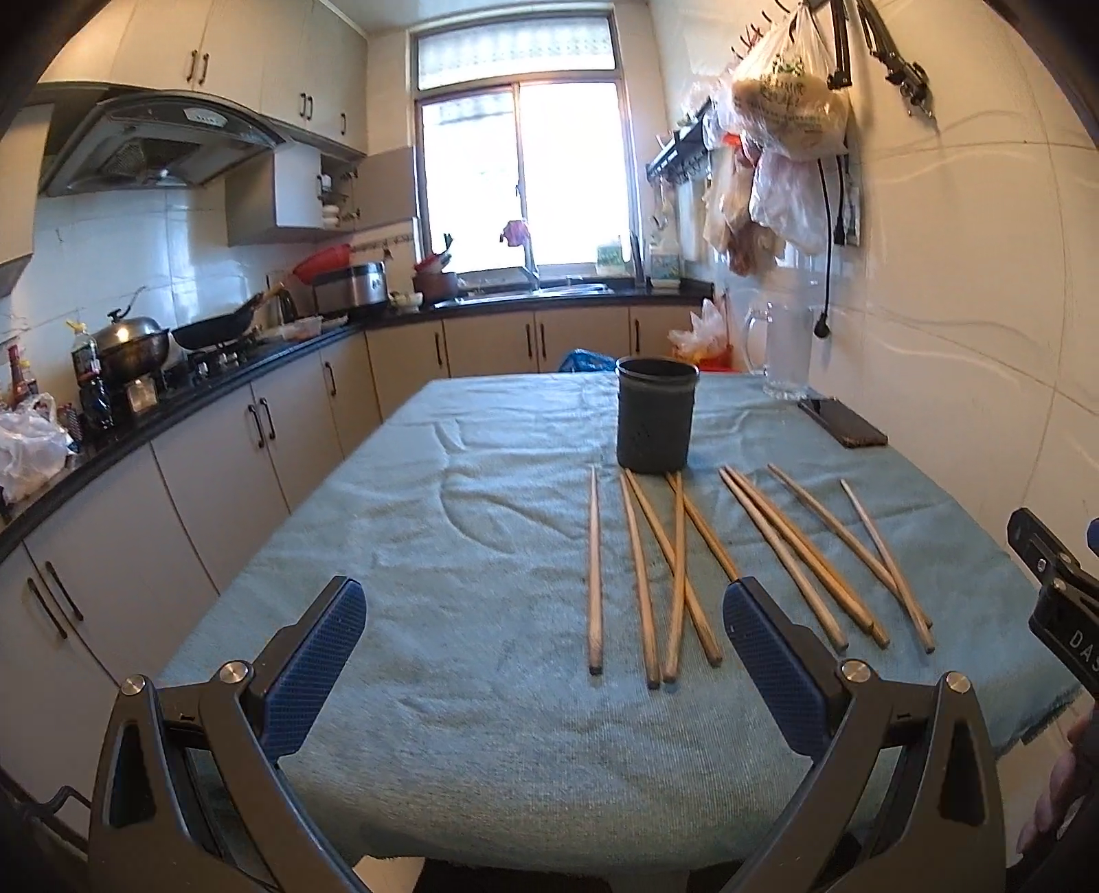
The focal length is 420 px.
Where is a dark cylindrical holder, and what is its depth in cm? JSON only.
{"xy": [654, 389], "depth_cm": 36.7}
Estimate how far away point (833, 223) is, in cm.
61.0
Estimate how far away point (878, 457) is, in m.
0.405
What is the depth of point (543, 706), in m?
0.186
